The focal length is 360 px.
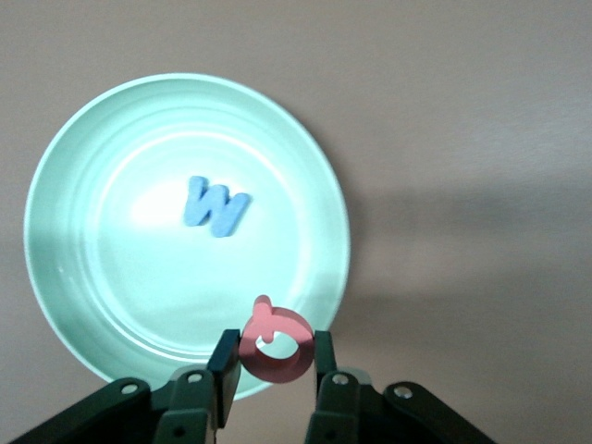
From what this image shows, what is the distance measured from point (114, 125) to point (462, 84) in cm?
21.5

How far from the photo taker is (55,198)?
22.4 cm

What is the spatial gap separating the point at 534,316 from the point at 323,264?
0.452 feet

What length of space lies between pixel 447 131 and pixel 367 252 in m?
0.089

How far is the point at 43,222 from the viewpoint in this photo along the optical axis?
0.731 ft

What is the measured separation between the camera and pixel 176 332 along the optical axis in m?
0.238

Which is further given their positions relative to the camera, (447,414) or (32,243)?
(32,243)

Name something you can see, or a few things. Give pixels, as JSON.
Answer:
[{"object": "red letter", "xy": [275, 345]}]

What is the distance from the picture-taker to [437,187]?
0.223 metres

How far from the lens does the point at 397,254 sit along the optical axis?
228 mm

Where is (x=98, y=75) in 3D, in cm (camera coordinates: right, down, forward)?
(-13.3, -10.0, 23.5)

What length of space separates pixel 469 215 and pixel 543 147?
6.0 cm

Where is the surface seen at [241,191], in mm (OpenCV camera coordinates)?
(-36, -22, 228)

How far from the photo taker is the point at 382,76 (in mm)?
220

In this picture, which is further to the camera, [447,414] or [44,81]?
[44,81]

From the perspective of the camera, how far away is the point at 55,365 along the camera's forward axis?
25.4cm

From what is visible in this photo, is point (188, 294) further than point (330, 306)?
Yes

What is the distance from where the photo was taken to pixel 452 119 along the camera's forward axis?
0.219 m
